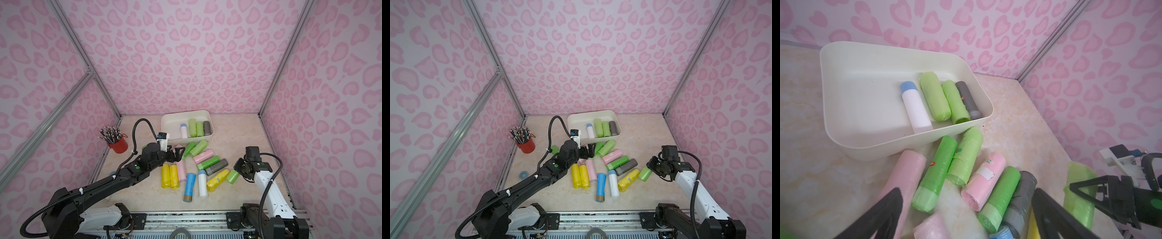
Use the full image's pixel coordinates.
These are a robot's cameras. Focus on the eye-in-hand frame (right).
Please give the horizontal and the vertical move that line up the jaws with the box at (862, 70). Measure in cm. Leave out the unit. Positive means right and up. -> (-27.2, +3.6)
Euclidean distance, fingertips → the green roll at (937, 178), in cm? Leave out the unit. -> 18.4
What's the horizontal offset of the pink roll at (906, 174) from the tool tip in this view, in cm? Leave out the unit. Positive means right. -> -10.8
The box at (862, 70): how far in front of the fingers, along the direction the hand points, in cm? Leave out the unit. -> 30.5
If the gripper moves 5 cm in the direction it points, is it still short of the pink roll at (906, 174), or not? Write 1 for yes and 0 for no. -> 1
